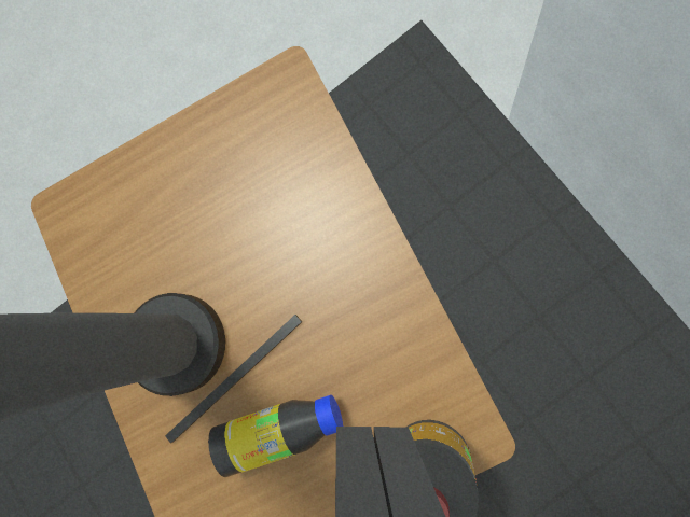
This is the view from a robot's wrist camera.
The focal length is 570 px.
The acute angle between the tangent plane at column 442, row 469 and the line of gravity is 37°.
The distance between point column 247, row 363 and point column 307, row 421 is 8.3 cm.
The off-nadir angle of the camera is 12°.
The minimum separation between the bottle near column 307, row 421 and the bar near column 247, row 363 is 2.1 cm.
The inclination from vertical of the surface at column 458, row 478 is 36°.
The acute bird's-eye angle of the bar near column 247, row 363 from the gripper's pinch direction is 43°.
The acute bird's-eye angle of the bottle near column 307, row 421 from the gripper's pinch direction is 20°.
